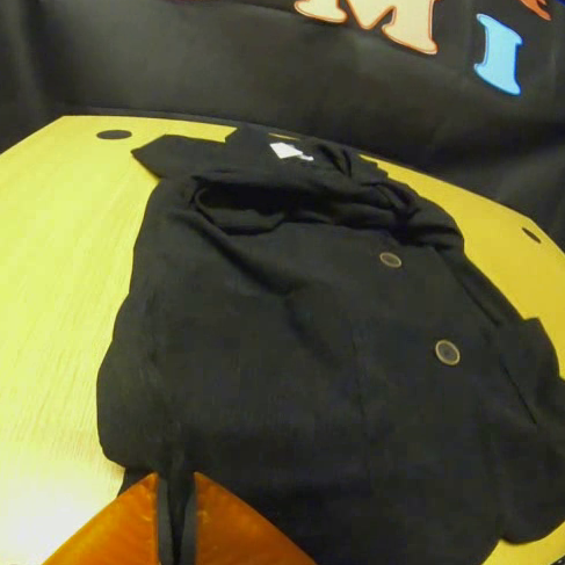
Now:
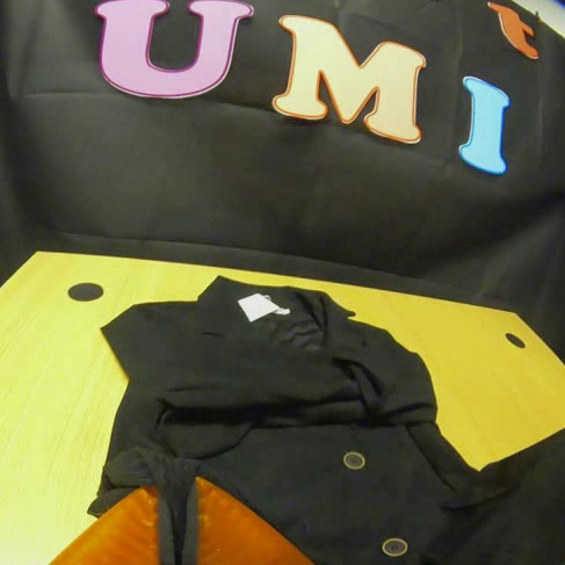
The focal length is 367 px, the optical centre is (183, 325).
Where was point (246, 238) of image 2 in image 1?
[268, 115]
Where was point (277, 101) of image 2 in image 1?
[299, 5]
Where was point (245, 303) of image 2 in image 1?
[272, 145]
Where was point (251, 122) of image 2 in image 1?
[274, 20]
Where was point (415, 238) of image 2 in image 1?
[432, 137]
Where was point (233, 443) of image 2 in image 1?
[269, 228]
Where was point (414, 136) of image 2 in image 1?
[431, 48]
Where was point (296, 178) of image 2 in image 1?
[317, 67]
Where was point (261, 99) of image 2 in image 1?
[283, 2]
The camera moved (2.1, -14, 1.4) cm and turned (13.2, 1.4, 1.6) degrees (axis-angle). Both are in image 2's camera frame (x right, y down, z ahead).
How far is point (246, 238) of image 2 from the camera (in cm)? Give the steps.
In image 1: (268, 115)
Lens distortion: too large to triangulate
Depth: about 77.9 cm
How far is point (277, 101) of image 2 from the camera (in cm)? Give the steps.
In image 1: (299, 5)
Lens distortion: too large to triangulate
Depth: about 57.1 cm
